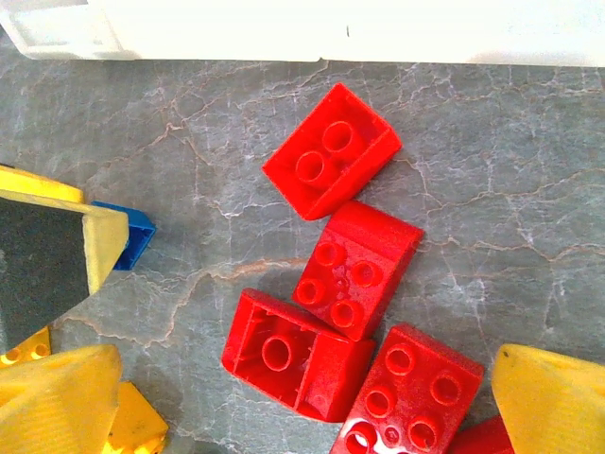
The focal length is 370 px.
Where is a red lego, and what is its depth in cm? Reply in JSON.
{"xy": [341, 146], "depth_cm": 14.8}
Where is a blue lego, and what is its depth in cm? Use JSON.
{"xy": [142, 229], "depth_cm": 21.0}
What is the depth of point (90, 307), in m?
0.231
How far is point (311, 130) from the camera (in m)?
0.152
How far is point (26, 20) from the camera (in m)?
0.235
